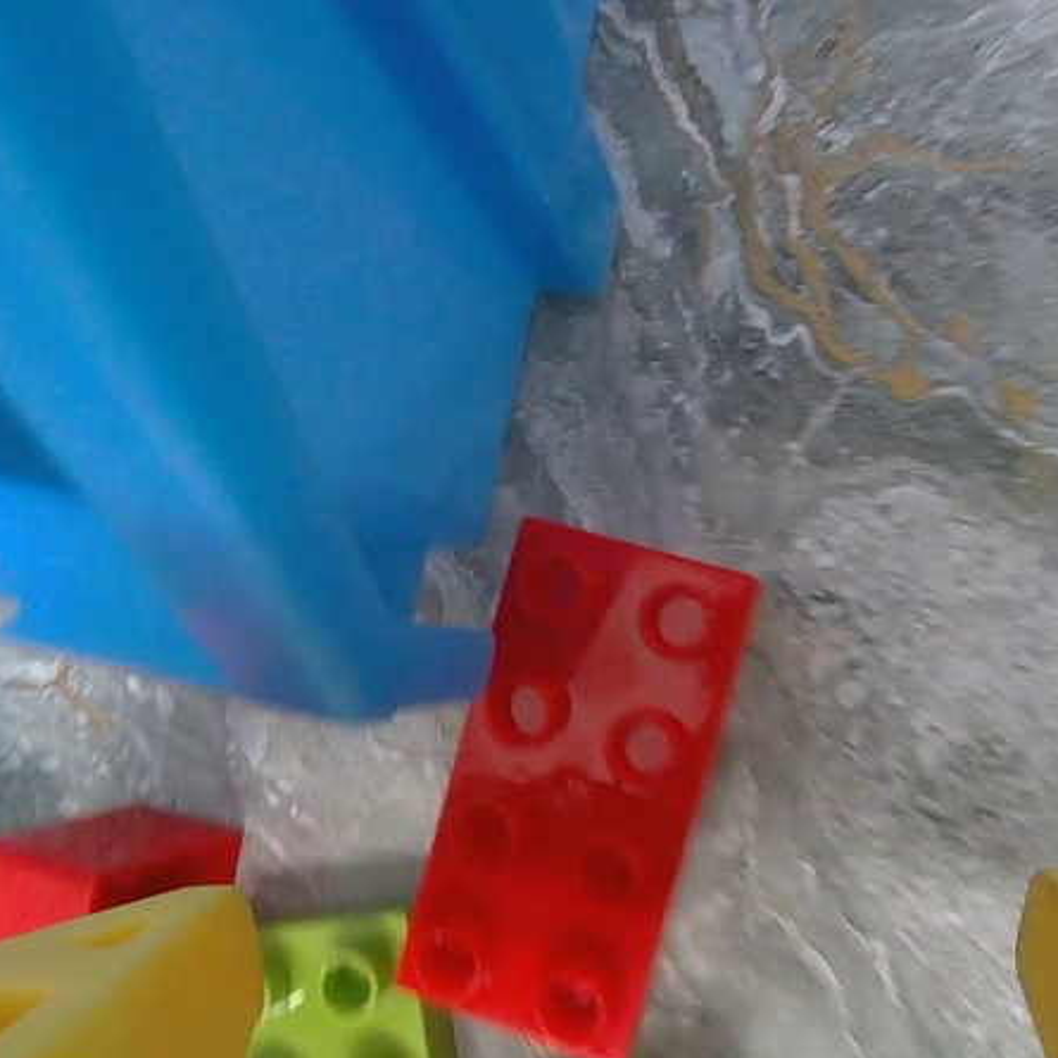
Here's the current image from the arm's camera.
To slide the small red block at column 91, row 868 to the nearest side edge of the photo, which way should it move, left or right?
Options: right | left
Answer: left
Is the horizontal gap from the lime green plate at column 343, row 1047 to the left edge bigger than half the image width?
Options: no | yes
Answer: no
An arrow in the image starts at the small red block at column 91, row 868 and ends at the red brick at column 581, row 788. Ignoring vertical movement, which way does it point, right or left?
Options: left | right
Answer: right
